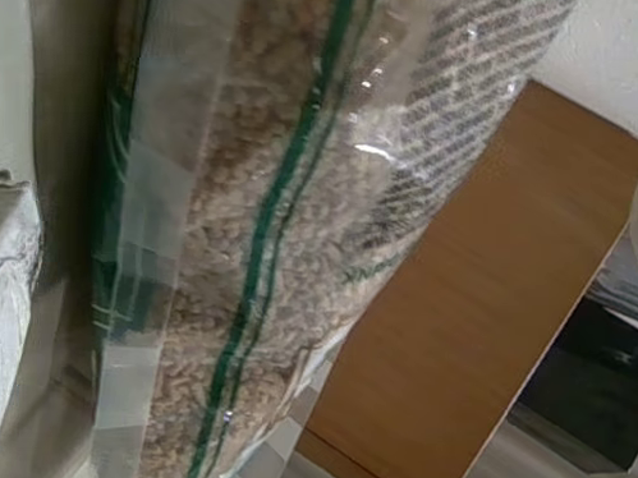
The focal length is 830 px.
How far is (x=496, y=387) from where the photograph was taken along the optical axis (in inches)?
25.15

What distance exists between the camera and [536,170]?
65.5 centimetres

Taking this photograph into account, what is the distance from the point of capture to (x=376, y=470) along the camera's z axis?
636mm

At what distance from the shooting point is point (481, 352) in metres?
0.645

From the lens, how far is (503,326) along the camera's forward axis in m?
0.645

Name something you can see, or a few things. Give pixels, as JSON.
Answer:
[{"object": "packet", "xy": [262, 154]}]

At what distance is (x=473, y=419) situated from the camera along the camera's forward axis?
0.637m

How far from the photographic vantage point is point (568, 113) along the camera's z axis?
2.146 ft
